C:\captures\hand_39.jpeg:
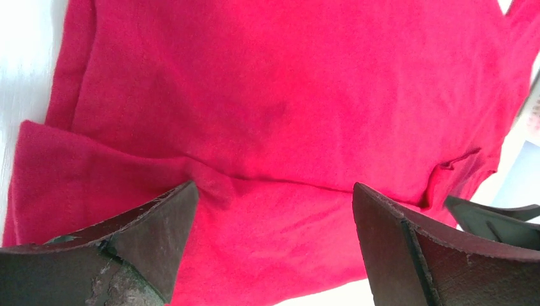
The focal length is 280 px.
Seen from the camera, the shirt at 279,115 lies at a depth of 16.9 cm.
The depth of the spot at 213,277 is 18.5 cm.
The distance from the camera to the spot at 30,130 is 10.0 cm.
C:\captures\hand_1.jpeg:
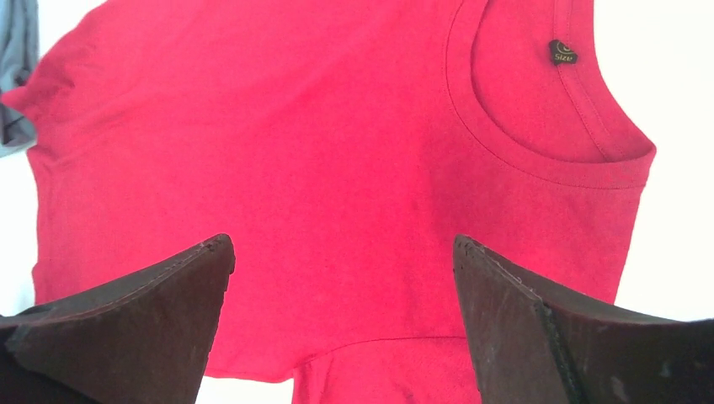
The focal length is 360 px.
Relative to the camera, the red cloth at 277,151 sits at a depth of 32.5 cm.
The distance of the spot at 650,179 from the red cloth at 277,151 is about 27.5 cm.
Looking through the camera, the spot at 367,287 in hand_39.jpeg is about 36.5 cm away.
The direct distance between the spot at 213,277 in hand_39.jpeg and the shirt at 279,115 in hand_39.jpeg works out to 11.7 cm.
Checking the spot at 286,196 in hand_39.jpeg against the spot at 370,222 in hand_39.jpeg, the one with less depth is the spot at 370,222 in hand_39.jpeg.
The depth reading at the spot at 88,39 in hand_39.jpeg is 10.2 cm.
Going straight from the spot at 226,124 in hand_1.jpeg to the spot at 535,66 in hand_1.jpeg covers 26.9 cm.
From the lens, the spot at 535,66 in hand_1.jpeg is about 24.8 cm away.
